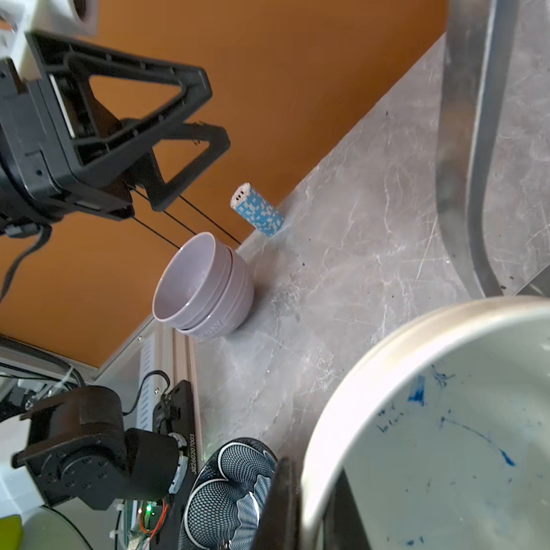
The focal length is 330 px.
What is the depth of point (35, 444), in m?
0.27
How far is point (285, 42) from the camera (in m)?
0.44
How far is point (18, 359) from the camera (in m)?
0.55
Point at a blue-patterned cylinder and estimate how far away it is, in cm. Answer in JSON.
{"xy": [256, 207], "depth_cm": 45.3}
